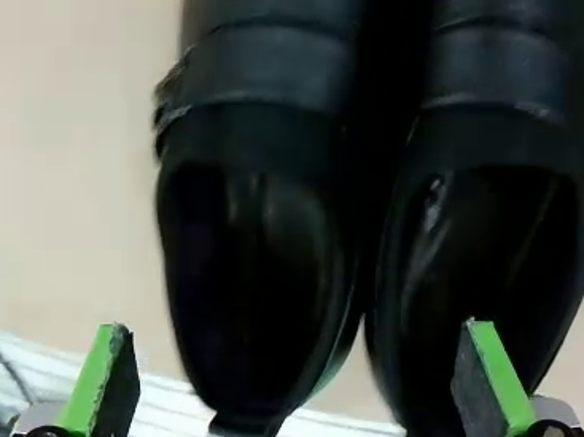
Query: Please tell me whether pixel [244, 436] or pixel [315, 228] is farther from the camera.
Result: pixel [244, 436]
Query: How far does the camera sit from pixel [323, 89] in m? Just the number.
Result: 0.144
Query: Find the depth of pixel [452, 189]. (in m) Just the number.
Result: 0.141
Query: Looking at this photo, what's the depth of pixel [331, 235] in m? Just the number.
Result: 0.156
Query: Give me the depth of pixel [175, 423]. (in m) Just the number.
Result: 0.543
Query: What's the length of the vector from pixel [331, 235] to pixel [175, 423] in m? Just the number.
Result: 0.453
